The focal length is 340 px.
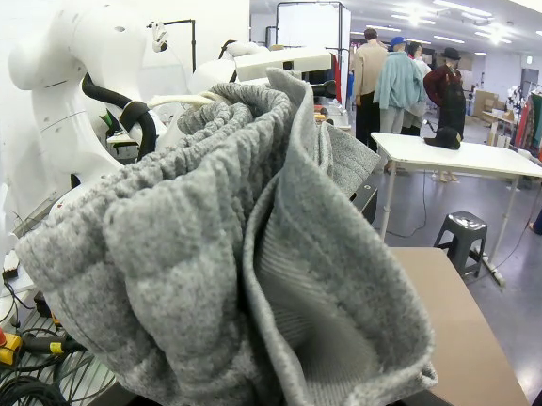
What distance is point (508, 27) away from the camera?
14.508ft

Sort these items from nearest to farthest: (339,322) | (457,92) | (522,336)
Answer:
(339,322)
(522,336)
(457,92)

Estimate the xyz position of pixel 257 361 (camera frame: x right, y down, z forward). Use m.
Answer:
(-0.003, 0.038, 0.076)

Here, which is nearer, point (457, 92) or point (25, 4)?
point (25, 4)

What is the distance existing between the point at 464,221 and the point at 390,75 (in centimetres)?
211.3

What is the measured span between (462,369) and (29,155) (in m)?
3.436

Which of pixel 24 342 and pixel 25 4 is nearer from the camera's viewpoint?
pixel 24 342

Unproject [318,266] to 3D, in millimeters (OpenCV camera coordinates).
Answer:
(11, 15, 79)

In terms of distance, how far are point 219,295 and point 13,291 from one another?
3.329 ft

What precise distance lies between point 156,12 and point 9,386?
412.6cm

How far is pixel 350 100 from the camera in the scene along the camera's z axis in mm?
4537

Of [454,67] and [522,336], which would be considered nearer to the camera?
[522,336]

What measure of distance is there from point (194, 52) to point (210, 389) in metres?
2.617

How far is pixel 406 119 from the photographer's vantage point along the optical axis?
3.962m

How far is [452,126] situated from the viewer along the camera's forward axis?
3.541 meters

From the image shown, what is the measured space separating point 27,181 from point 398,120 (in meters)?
4.038

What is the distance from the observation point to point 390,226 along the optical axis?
2.836 meters

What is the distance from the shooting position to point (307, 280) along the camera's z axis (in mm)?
79

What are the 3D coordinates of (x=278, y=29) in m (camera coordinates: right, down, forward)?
(0.097, -2.464, 4.411)

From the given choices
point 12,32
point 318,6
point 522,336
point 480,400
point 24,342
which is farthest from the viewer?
point 318,6

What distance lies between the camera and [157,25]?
2.205 metres

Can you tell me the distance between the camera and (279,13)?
14.218 feet

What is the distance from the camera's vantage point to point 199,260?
0.067 m
